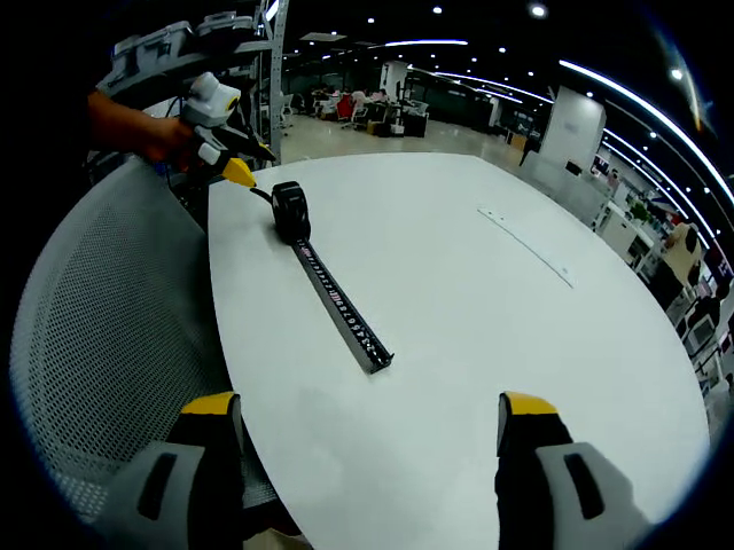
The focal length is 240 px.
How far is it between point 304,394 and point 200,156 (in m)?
0.324

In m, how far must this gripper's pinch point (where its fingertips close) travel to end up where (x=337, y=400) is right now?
0.107

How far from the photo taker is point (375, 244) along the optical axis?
0.389 m

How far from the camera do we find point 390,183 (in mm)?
582

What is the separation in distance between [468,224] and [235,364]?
1.614 feet

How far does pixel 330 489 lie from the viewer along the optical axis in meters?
0.150

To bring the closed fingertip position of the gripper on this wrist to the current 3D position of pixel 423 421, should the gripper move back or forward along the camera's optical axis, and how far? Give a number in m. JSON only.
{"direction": "forward", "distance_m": 0.079}

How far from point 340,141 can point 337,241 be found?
3811 millimetres

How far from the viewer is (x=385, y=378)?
234 mm

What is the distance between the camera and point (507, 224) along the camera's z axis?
0.517m

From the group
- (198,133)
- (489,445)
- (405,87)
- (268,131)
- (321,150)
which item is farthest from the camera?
(405,87)

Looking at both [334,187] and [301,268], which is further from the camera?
[334,187]

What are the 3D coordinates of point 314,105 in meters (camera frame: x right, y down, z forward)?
(-1.316, -4.281, 4.574)

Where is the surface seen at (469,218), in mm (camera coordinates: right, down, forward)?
(226, -148, 501)

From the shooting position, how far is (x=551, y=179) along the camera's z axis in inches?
34.27

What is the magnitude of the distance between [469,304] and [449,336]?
0.224 ft

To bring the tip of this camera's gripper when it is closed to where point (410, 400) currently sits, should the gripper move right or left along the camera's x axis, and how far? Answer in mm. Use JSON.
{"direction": "right", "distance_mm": 36}

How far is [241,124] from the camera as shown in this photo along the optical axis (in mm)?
852

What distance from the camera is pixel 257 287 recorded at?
0.987ft

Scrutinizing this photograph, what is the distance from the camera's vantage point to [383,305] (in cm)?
30.3

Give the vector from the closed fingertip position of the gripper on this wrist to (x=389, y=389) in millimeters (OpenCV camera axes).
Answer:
(16, 44, 101)

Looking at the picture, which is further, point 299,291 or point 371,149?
point 371,149

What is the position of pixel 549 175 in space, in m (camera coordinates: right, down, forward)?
(0.903, -0.542, 0.875)

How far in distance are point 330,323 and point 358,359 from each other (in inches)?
2.17

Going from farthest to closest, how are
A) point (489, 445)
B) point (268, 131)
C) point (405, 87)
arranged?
point (405, 87) > point (268, 131) > point (489, 445)

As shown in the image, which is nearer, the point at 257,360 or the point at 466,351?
the point at 257,360

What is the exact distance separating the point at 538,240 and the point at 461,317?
388 mm
